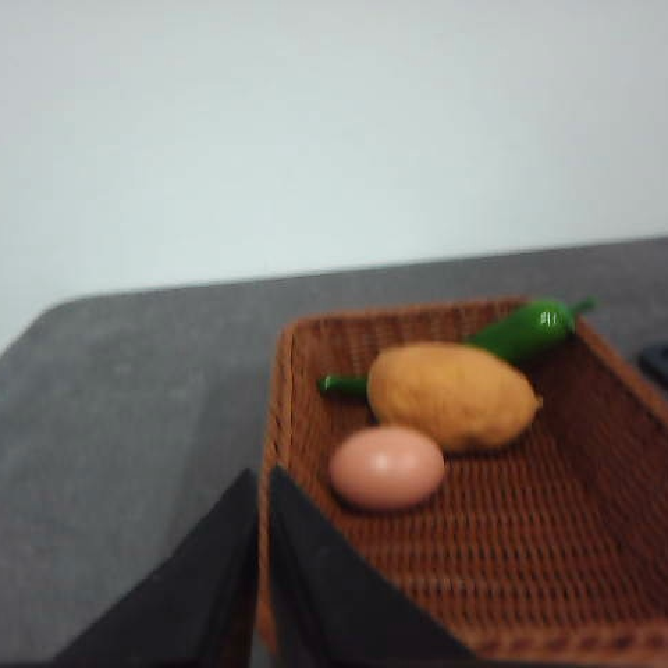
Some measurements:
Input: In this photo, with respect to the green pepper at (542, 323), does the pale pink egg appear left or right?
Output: left
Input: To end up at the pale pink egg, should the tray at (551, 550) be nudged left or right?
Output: left
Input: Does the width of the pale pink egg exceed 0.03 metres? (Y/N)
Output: Y.
